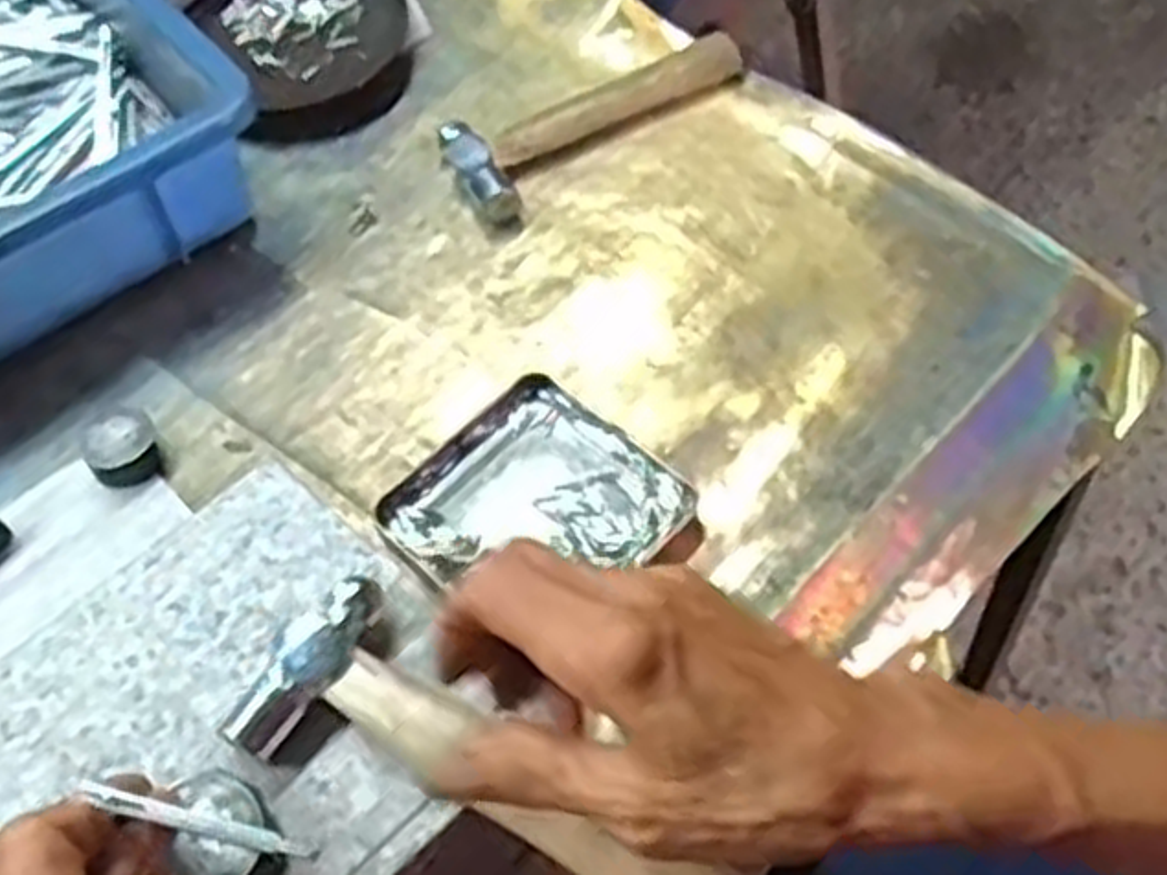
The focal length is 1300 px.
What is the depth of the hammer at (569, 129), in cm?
63.8
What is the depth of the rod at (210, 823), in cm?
31.4
